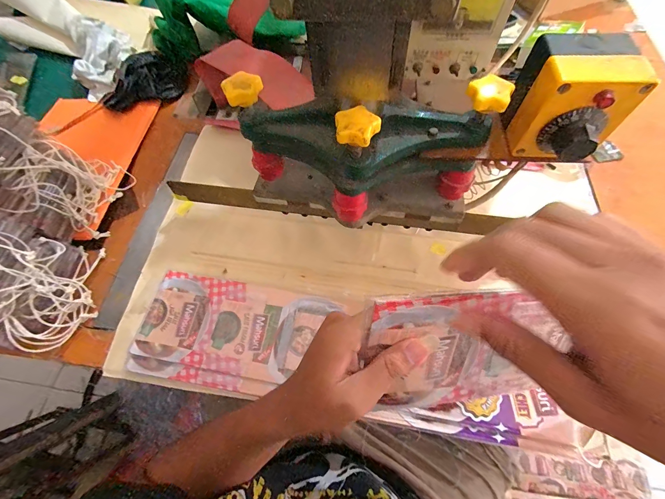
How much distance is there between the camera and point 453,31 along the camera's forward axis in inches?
17.04

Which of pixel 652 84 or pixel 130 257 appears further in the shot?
pixel 130 257

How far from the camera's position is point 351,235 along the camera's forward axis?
458 millimetres

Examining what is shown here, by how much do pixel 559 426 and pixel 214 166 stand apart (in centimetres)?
64.9

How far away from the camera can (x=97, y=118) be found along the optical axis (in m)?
0.64

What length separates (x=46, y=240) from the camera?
1.440 ft

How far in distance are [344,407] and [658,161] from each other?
69.2 cm

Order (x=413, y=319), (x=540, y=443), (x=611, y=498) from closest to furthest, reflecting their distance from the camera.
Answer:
(x=413, y=319) → (x=540, y=443) → (x=611, y=498)

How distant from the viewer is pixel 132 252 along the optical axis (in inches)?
19.39

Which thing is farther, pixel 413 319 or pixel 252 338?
pixel 252 338

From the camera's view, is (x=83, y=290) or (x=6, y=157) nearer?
(x=6, y=157)

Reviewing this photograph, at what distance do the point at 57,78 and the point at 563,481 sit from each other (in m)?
1.89

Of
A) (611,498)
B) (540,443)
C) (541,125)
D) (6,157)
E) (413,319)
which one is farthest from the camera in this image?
(611,498)

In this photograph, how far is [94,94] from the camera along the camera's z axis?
2.199ft

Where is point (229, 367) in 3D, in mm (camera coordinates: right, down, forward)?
(-135, 154, 386)

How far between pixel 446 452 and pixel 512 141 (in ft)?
1.56

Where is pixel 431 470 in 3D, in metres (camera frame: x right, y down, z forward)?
(0.154, 0.344, 0.460)

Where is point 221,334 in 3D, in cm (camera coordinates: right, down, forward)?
(-15.2, 11.7, 40.6)

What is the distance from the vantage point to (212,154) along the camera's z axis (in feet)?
1.87

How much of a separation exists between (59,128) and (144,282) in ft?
1.49

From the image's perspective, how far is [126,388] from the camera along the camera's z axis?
3.543 feet

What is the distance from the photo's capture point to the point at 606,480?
93.5cm

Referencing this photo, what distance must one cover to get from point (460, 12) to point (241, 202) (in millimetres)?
423
